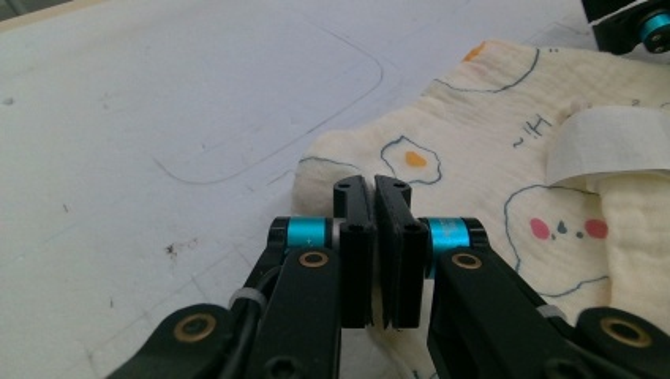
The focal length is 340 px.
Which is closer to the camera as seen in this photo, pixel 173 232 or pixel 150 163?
pixel 173 232

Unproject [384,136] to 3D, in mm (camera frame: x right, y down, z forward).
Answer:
(25, -27, 173)

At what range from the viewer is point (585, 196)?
141 millimetres

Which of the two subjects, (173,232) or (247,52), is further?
(247,52)

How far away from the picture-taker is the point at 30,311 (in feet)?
0.41

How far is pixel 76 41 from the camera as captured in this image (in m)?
0.24

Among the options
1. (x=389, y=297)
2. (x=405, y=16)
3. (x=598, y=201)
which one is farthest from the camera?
(x=405, y=16)

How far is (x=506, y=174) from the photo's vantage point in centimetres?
15.5

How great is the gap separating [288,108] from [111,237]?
0.352 ft

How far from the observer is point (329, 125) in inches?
7.30

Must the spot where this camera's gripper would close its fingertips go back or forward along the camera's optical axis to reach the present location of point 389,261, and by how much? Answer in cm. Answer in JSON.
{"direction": "back", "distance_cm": 3.0}

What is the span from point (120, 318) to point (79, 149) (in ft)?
0.33

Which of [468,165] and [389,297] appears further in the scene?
[468,165]

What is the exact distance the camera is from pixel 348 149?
162 mm

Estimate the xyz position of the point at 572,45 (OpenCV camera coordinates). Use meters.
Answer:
(0.163, -0.099, 0.233)

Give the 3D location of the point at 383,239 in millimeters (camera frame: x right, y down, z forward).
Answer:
(13, 13, 91)

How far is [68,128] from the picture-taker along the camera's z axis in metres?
0.18

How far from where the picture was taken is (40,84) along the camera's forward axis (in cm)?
21.0

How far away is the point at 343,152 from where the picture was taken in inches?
6.11

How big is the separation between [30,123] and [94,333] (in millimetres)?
138

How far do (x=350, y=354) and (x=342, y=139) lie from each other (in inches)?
3.81

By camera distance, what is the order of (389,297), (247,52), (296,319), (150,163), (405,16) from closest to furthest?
(296,319), (389,297), (150,163), (247,52), (405,16)

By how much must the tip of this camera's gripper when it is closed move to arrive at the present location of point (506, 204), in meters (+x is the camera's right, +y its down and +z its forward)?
(0.060, -0.001, 0.026)

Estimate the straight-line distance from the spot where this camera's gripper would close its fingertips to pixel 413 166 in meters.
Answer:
0.06

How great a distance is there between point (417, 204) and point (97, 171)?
0.15 m

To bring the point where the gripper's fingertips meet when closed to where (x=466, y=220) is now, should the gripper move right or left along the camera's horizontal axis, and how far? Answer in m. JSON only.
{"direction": "right", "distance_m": 0.023}

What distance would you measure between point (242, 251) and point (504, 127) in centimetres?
14.1
